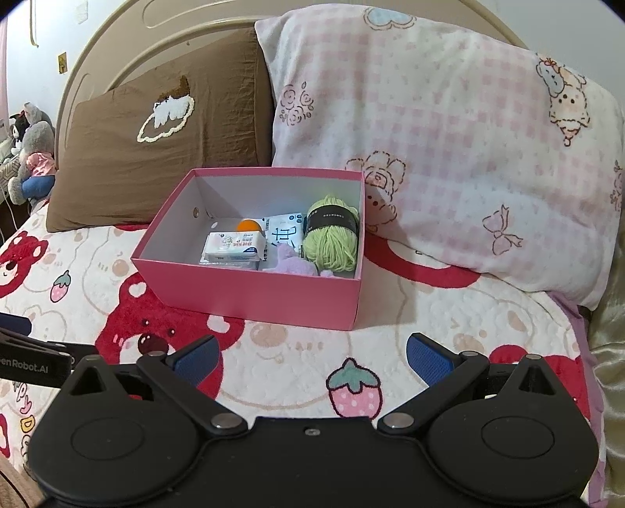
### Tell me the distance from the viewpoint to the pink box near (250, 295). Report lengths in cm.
33.1 centimeters

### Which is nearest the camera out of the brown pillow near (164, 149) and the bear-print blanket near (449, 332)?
the bear-print blanket

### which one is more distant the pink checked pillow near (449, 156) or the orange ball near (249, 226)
the orange ball

